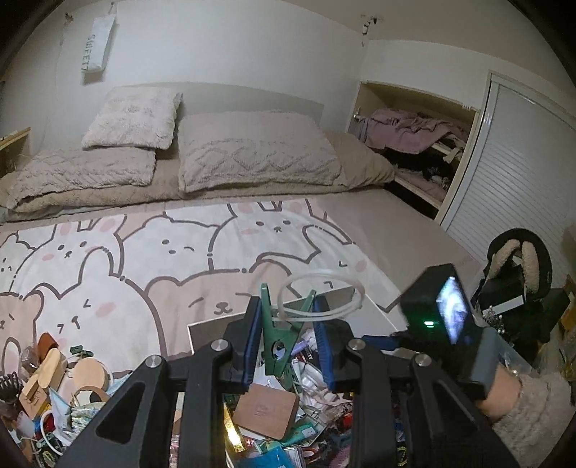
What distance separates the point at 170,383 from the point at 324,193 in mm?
916

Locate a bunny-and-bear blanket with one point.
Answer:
(144,259)

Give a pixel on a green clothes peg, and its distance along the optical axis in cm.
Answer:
(279, 337), 11.2 cm

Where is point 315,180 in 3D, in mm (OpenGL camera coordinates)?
(120, 274, -883)

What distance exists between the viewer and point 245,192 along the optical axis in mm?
771

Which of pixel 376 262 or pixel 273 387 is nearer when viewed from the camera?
pixel 273 387

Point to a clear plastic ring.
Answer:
(320, 295)

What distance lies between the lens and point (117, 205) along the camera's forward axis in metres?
0.566

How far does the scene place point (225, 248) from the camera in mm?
531

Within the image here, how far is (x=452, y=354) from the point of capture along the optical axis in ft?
0.372

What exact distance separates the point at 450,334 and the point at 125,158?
36.21 inches

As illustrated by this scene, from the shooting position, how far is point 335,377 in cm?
6.6

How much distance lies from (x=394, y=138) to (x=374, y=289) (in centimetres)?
92.7

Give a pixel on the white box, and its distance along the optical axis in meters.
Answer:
(201, 329), 0.246 meters

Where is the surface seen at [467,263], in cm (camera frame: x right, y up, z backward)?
(75.3, -7.0, -68.7)

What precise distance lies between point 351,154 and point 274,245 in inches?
29.02

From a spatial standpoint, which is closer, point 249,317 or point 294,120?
point 249,317

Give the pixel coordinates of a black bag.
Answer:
[518,273]

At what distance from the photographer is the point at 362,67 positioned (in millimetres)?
1032

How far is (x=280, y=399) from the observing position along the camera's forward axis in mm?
217

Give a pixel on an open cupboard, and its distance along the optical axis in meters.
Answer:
[413, 144], 0.902 meters

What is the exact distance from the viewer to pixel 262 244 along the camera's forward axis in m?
0.571

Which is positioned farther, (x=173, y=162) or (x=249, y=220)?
(x=173, y=162)
